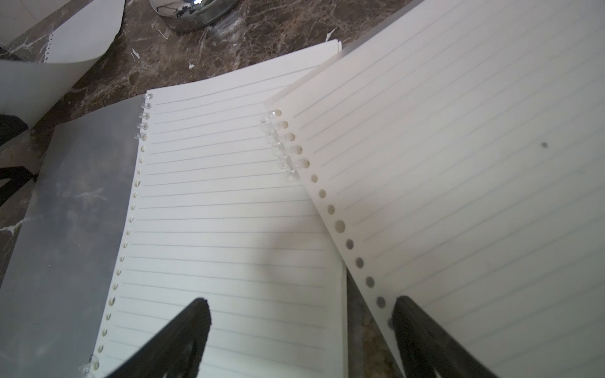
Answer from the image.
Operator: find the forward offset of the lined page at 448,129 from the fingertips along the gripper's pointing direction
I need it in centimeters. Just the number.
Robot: 5
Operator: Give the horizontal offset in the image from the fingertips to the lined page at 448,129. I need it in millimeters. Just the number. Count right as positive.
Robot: 78
